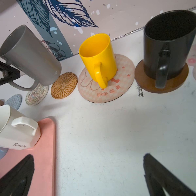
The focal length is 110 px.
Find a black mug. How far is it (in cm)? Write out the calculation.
Location: (169, 42)
Edges: (143, 39), (188, 54)
Size in the image = √((188 − 143)² + (54 − 39)²) = 47 px
Real size ≈ 8.2 cm
Depth = focal length × real size ÷ size in the image = 110 × 8.2 ÷ 47 = 19.2 cm
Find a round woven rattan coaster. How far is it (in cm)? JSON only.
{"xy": [64, 85], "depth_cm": 38.6}
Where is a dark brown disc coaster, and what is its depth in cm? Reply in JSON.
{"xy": [144, 81], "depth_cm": 26.5}
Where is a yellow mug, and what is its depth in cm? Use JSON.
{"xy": [98, 57], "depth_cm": 24.4}
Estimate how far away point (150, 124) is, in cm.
22.3
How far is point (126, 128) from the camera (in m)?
0.24
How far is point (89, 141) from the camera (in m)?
0.26
